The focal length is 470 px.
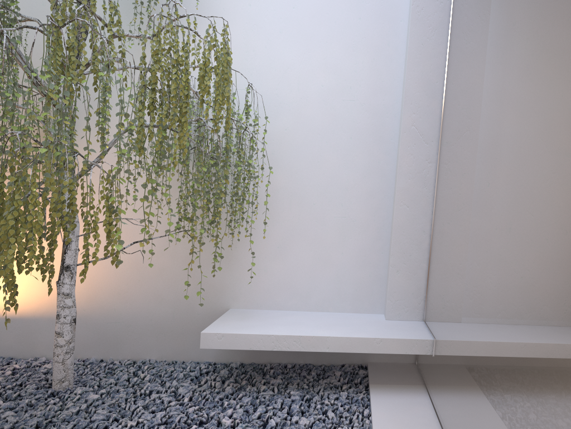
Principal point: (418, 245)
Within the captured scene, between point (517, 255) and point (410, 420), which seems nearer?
point (517, 255)

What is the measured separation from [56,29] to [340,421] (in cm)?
239

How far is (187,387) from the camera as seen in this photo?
3.02 meters

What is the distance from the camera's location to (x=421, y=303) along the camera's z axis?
354 cm

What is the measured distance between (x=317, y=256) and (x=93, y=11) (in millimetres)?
1986

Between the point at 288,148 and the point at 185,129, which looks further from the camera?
the point at 288,148

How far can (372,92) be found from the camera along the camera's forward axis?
11.6ft

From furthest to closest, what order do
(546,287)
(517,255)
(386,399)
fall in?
(386,399) > (517,255) > (546,287)

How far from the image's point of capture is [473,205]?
2.31m

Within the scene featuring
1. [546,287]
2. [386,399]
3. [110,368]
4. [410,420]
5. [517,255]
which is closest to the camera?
[546,287]

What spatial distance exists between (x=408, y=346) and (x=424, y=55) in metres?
2.05

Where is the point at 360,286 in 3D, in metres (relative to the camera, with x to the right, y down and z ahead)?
(-0.44, 0.32, 3.65)

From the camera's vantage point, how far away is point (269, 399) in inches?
117

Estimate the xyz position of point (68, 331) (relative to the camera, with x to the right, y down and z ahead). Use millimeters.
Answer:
(-2124, 521, 2869)

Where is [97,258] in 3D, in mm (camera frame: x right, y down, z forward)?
(-1442, 57, 2117)

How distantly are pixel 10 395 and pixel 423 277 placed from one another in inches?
103

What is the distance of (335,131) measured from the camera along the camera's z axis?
11.6 feet

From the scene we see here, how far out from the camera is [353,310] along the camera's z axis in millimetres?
3662

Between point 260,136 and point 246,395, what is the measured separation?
6.00ft

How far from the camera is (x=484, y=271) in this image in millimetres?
2037

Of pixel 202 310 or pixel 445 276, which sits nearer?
pixel 445 276

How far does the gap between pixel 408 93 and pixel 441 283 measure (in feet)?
4.70

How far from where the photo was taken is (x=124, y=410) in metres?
2.66
